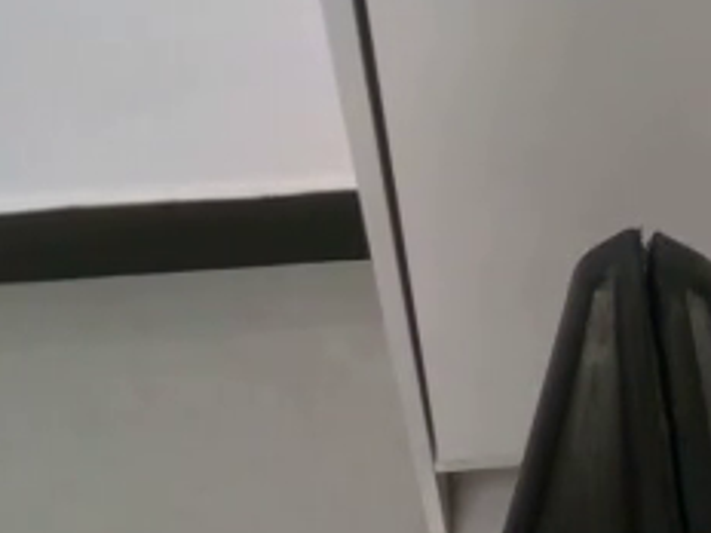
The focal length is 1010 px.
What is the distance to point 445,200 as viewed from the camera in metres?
0.322

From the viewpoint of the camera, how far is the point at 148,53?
571mm

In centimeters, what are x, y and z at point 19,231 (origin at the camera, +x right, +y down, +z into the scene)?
(-19.7, -2.0, 66.0)

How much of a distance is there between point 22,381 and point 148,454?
0.098m

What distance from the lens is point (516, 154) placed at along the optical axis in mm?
306

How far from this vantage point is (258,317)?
661 millimetres

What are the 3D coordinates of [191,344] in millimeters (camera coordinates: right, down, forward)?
(-98, 49, 658)

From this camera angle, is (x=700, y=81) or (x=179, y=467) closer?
(x=700, y=81)

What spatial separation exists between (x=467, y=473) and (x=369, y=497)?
6.3 cm

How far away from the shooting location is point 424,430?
1.398ft

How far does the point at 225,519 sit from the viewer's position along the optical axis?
590 millimetres

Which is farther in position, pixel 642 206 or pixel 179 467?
pixel 179 467

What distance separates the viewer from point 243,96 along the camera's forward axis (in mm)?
586

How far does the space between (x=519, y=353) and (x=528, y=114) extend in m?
0.122

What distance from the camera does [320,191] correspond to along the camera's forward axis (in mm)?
632

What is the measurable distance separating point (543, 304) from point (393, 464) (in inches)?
10.20

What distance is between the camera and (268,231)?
652 millimetres

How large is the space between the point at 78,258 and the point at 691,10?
48.9 centimetres

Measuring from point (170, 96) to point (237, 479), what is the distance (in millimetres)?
220

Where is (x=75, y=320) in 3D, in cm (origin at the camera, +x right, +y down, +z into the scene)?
(-17.1, 3.5, 68.1)
